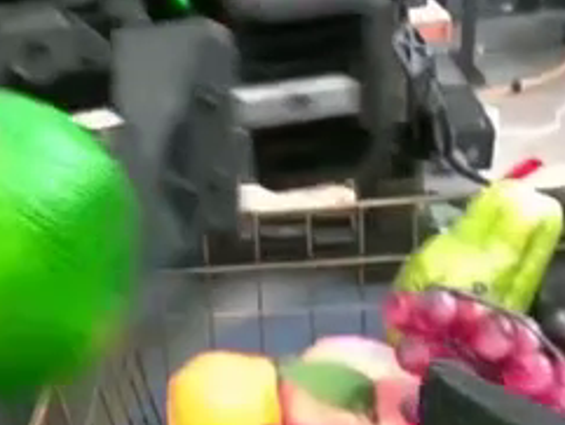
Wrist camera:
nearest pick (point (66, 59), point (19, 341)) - Point (19, 341)
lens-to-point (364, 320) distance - 22 inches
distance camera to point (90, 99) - 9 inches
